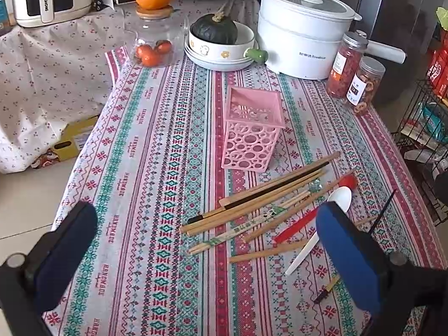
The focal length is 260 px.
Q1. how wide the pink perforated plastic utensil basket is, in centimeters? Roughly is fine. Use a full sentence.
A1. The real width of the pink perforated plastic utensil basket is roughly 7 cm.

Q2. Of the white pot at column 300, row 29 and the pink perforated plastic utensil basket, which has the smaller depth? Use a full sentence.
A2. Of the white pot at column 300, row 29 and the pink perforated plastic utensil basket, the shallower in depth is the pink perforated plastic utensil basket.

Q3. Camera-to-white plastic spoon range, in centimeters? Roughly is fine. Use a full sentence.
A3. Measured from the camera, the white plastic spoon is 33 cm away.

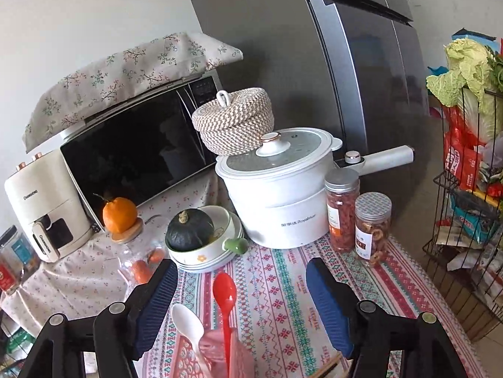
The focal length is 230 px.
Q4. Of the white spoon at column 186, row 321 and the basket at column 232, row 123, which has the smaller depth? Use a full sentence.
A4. Of the white spoon at column 186, row 321 and the basket at column 232, row 123, the shallower in depth is the white spoon.

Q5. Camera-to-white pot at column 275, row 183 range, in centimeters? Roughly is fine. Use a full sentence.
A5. Measured from the camera, the white pot at column 275, row 183 is 35 cm away.

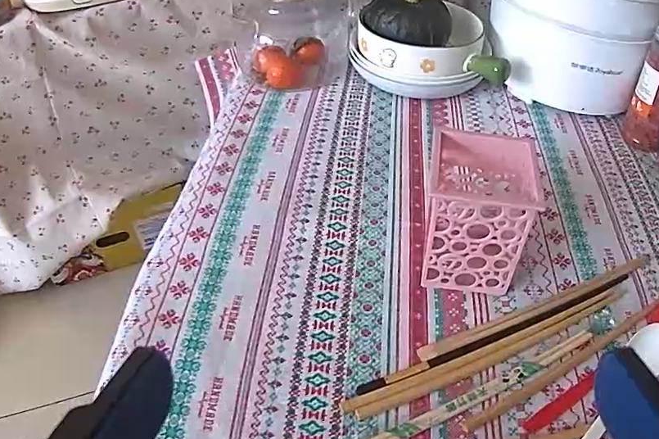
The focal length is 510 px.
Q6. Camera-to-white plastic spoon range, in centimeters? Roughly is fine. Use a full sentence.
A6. Measured from the camera, the white plastic spoon is 33 cm away.

